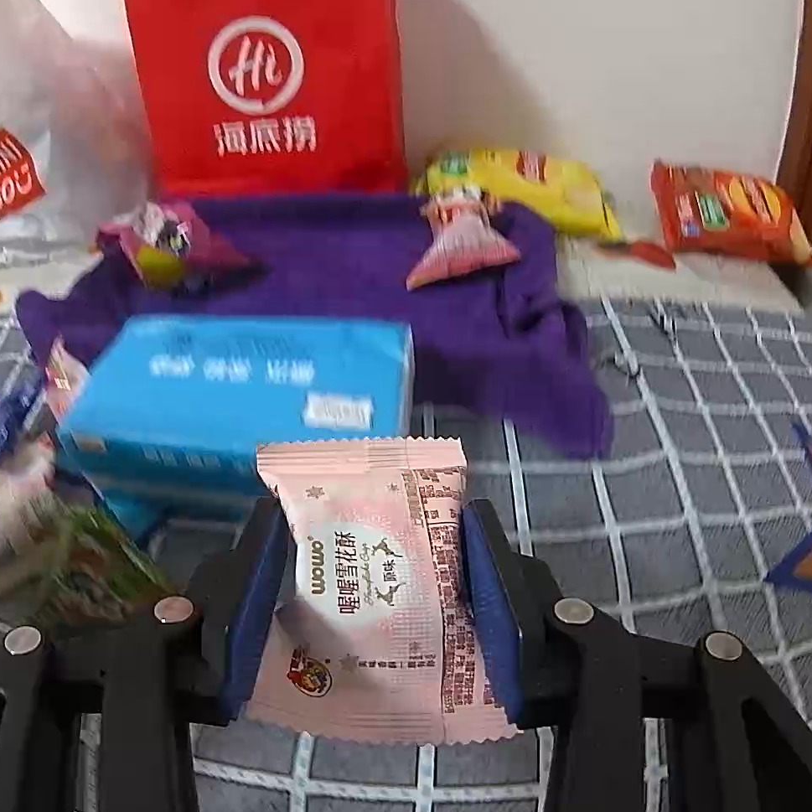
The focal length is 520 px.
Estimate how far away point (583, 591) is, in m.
0.195
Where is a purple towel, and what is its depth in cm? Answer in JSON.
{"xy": [500, 346], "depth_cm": 25.9}
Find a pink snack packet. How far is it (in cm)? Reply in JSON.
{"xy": [370, 653], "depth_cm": 9.3}
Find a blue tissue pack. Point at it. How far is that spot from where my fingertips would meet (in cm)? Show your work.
Where the fingertips would meet: at (378, 524), depth ≈ 12.9 cm
Blue tissue pack: at (170, 418), depth ≈ 20.4 cm
Ahead = object depth - fingertip depth = 20.4 - 12.9 = 7.5 cm
Right of the fingertips ≈ -8.6 cm
Down from the fingertips ≈ -2.1 cm
Total distance = √(ahead² + right² + down²) = √(7.5² + (-8.6)² + (-2.1)²) = 11.6 cm
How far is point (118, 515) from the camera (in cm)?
23.3
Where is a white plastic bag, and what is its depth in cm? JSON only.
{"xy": [35, 149], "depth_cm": 36.9}
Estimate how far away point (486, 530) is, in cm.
9.9
